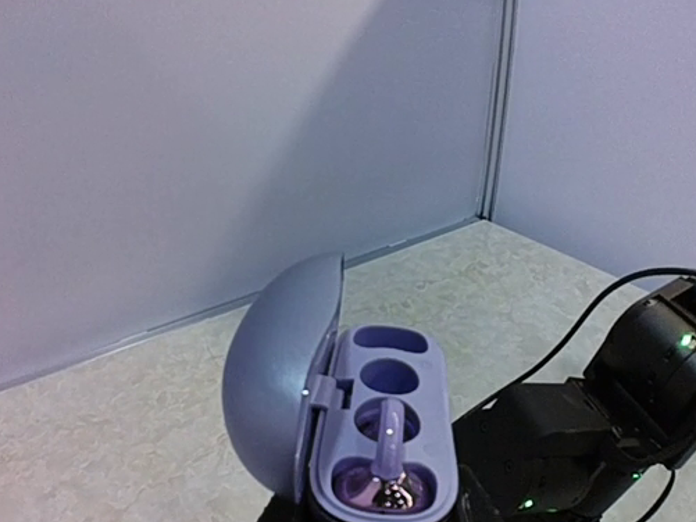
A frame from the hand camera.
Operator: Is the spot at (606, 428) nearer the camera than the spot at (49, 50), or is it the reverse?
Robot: spot at (606, 428)
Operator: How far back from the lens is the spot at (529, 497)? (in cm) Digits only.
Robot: 19
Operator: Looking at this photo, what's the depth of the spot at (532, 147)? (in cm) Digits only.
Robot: 95
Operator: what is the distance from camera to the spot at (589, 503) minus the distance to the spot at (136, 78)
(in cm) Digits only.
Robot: -29
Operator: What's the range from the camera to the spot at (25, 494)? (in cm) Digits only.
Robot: 38
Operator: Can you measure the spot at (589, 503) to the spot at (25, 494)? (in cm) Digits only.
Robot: 51
